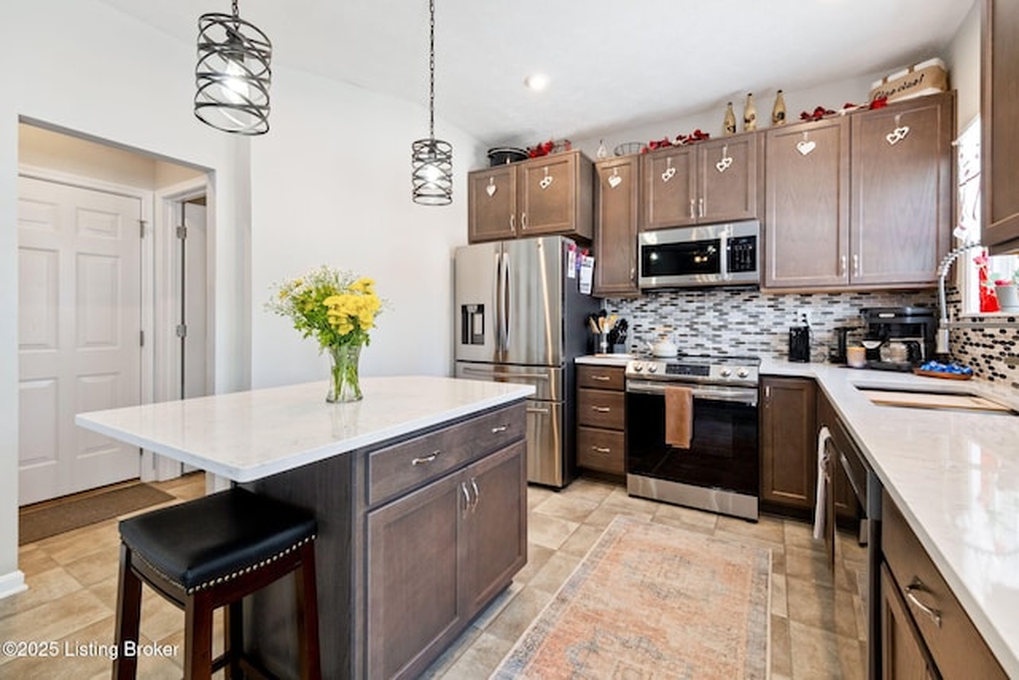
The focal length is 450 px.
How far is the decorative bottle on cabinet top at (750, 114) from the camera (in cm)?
308.6
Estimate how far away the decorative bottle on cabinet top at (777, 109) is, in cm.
302.9
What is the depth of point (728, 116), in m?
3.152
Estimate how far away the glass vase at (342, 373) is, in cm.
167.9
